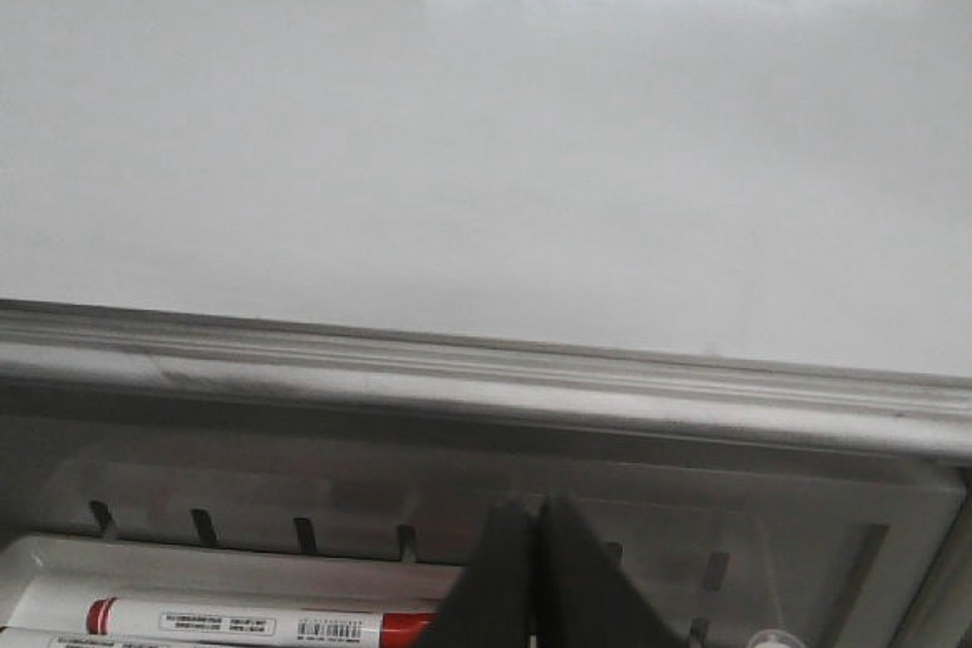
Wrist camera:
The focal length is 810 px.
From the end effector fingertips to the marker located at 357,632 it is 22 cm.
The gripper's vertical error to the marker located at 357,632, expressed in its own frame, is 15 cm down.
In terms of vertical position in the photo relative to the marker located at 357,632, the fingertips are further up.
